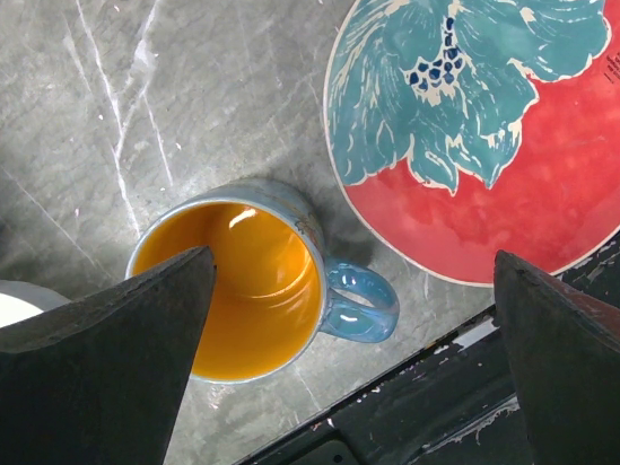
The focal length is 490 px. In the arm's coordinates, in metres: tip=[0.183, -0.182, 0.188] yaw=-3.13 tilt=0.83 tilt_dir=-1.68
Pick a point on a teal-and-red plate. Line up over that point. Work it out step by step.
Teal-and-red plate: pixel (498, 98)
Spot straight below the gripper: (327, 210)
Offset right in the picture ≈ 0.107 m
Offset up in the picture ≈ 0.073 m
Picture right, in the arm's axes = (cos(yaw), sin(yaw)) = (cos(-3.13), sin(-3.13)) = (-1.000, -0.012)
Picture up, in the arm's axes = (-sin(yaw), cos(yaw)) = (0.012, -1.000)
Move = offset right × picture right + offset up × picture up = 0.107 × (-1.000, -0.012) + 0.073 × (0.012, -1.000) = (-0.106, -0.074) m
New position = tip + move = (0.183, -0.182) + (-0.106, -0.074) = (0.077, -0.256) m
Distance to move = √((-0.106)² + (-0.074)²) = 0.129 m
Already lined up (within 0.02 m)? 0.129 ≥ 0.02, so no
